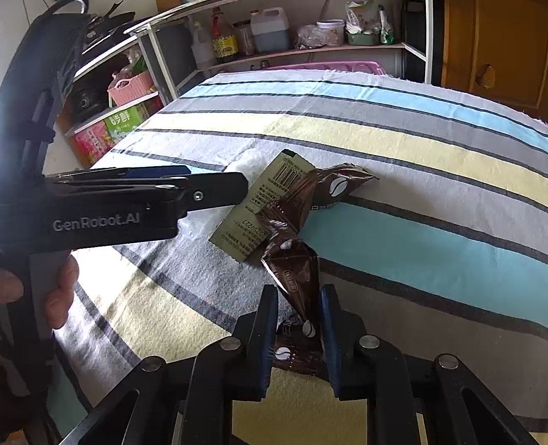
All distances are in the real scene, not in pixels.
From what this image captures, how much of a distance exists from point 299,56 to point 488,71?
0.878 m

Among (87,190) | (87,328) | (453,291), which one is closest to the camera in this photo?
(87,190)

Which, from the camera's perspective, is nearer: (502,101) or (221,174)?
(221,174)

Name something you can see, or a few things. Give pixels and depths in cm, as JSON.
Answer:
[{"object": "striped cloth", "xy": [424, 240], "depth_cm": 13.1}, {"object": "brown coffee wrapper", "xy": [295, 279], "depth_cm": 12.0}, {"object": "olive sachet", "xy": [267, 210], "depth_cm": 14.9}]

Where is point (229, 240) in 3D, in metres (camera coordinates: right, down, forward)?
(-0.025, 0.010, 0.145)

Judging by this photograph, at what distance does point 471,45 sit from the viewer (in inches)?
25.56

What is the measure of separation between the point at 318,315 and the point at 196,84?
1.251 meters

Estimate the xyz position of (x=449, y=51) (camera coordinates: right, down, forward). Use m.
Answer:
(0.695, -0.711, 0.711)

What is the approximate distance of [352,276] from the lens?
0.128 metres

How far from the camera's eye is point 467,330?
0.092m

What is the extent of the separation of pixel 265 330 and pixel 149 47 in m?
1.061

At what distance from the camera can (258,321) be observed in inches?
3.57

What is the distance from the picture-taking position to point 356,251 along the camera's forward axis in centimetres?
13.8

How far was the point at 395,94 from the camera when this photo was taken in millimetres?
259

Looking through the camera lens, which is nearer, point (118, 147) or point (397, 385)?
point (397, 385)

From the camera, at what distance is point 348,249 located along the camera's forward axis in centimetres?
14.0

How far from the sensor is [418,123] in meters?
0.209

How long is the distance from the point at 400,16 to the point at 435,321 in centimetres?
134.4
